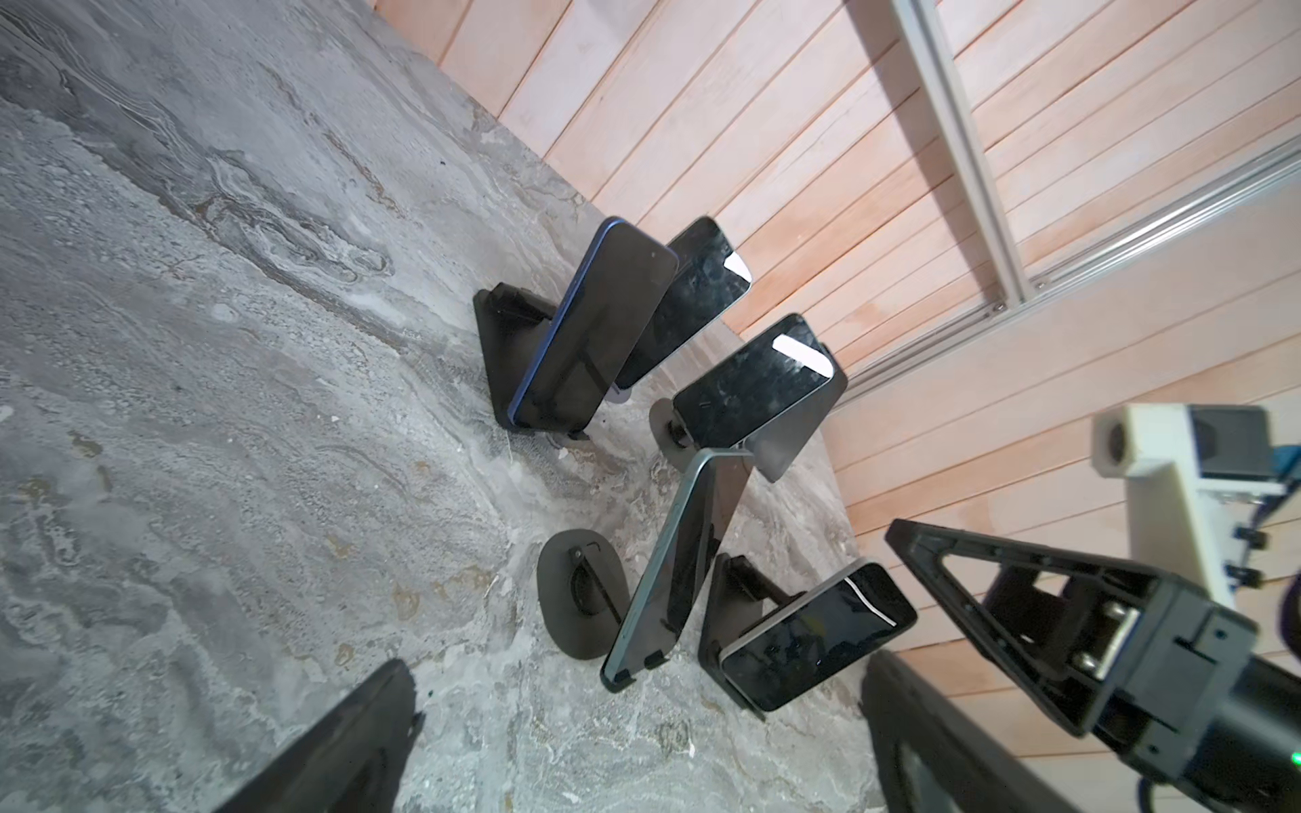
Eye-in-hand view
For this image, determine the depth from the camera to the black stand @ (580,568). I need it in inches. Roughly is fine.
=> 13 in
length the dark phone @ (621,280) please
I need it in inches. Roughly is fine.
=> 6 in
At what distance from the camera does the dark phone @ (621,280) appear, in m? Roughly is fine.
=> 0.29 m
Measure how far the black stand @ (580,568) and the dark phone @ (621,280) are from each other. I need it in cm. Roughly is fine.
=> 19 cm
